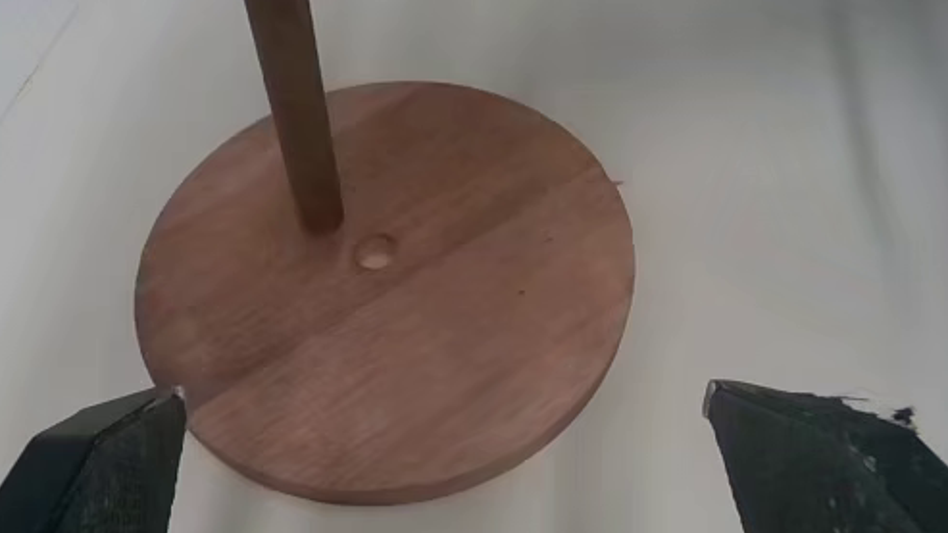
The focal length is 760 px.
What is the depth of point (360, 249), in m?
0.218
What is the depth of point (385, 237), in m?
0.219
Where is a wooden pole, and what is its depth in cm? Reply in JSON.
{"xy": [285, 49], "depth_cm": 16.7}
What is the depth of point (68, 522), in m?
0.067
